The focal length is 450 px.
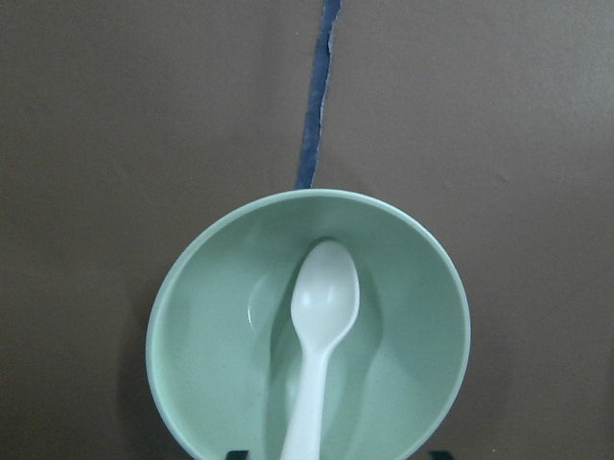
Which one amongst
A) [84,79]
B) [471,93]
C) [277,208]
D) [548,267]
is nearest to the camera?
[277,208]

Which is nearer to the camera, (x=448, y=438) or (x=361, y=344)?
(x=361, y=344)

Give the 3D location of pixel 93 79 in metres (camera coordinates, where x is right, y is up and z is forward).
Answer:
(-0.100, 0.072, 0.208)

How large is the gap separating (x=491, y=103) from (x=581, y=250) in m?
0.101

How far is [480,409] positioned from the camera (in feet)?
0.862

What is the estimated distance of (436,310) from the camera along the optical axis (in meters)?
0.202

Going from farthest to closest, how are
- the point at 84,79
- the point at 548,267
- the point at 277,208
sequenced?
the point at 548,267 → the point at 84,79 → the point at 277,208

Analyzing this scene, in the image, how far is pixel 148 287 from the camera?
0.228m

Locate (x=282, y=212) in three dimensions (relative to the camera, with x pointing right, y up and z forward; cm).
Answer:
(-1.0, 0.8, 18.5)

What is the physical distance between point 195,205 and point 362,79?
4.13 inches

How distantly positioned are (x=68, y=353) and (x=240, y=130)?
143 millimetres

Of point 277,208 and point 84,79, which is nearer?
point 277,208

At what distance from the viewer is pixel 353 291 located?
0.220 metres

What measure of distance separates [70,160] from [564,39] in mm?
258

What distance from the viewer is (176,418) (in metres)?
0.183

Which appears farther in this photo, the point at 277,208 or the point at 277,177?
the point at 277,177

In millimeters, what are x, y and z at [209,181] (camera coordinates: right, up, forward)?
(-49, 25, 223)

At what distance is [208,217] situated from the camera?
0.225 m

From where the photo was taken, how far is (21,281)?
0.219 meters

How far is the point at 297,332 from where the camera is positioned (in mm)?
215

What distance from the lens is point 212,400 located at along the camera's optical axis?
20.8 cm

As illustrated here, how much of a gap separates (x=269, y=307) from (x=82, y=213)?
10.3 centimetres

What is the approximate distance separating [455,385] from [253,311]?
0.332ft
